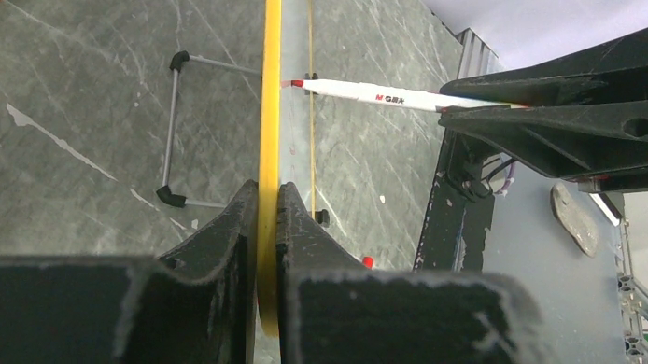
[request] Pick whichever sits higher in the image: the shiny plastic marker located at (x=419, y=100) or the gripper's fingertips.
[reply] The shiny plastic marker located at (x=419, y=100).
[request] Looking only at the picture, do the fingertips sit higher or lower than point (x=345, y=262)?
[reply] Higher.
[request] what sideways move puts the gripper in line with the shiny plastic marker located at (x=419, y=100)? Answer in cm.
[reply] Right by 7.2 centimetres.
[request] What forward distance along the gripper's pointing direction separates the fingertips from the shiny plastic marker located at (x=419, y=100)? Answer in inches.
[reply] 2.6 inches.
